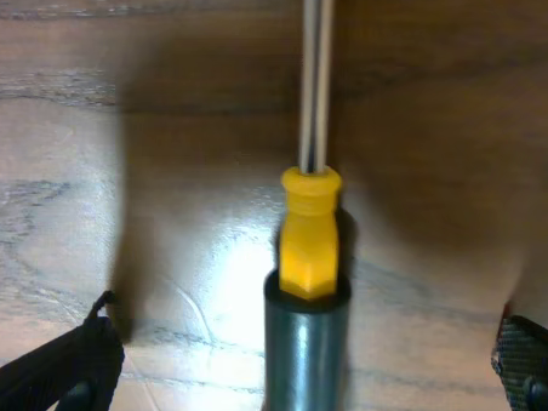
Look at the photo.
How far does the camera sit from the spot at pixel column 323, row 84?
It's about 2.8 in away.

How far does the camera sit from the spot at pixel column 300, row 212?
It's about 2.8 in away.

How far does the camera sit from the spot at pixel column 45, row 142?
It's about 3.2 in away.

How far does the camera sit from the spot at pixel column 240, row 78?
It's about 2.9 in away.

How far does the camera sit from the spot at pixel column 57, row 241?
It's about 3.7 in away.

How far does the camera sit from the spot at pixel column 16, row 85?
It's about 3.1 in away.

